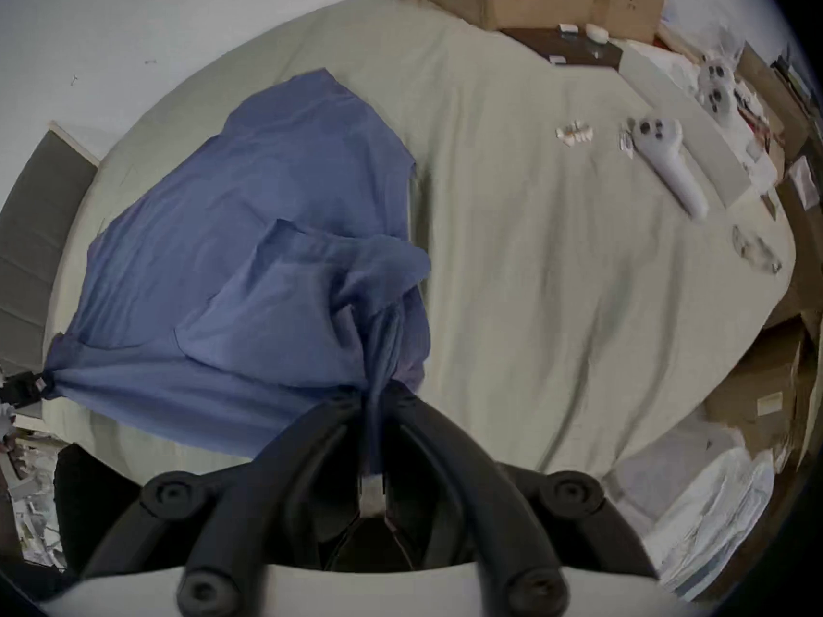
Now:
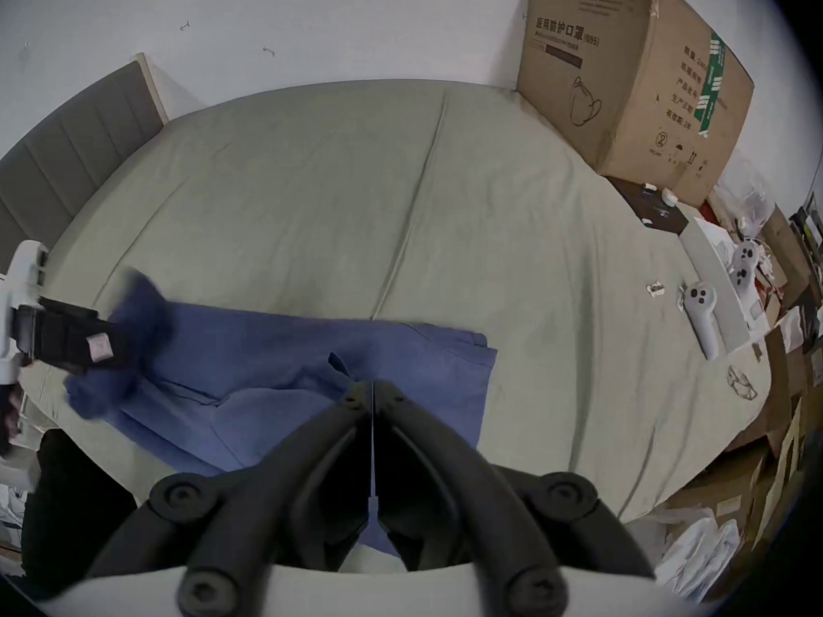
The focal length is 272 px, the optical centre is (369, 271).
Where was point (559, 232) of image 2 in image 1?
[405, 102]
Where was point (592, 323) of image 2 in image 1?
[444, 192]
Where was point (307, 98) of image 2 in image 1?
[193, 85]
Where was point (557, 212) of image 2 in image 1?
[407, 83]
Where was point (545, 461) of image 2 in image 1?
hidden
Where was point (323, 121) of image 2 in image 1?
[198, 103]
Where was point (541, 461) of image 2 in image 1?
hidden
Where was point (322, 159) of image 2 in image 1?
[189, 140]
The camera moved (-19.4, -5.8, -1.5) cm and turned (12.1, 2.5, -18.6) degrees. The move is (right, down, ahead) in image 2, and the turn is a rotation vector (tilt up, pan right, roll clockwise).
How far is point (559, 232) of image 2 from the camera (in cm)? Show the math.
Same point in image 1: (405, 102)
Lens distortion: too large to triangulate
Estimated depth ≈ 33.0 cm
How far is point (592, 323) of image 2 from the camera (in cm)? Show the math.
Same point in image 1: (444, 192)
Lens distortion: too large to triangulate
Estimated depth ≈ 24.4 cm
